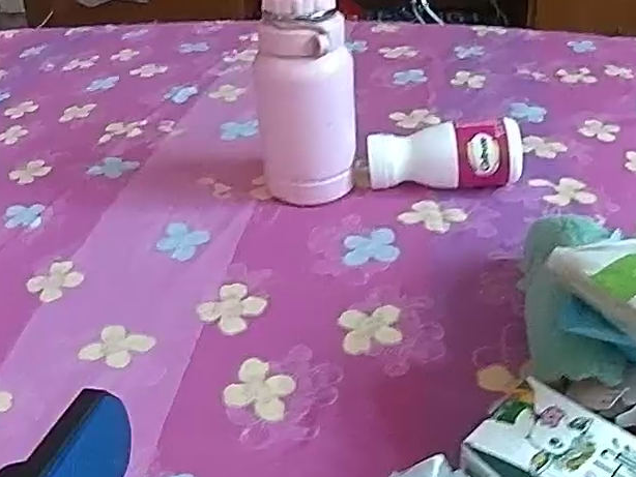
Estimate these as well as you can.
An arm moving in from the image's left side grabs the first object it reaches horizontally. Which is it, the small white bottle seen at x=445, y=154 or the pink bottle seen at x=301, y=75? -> the pink bottle
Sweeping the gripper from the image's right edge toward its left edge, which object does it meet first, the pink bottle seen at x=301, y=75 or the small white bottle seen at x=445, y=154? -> the small white bottle
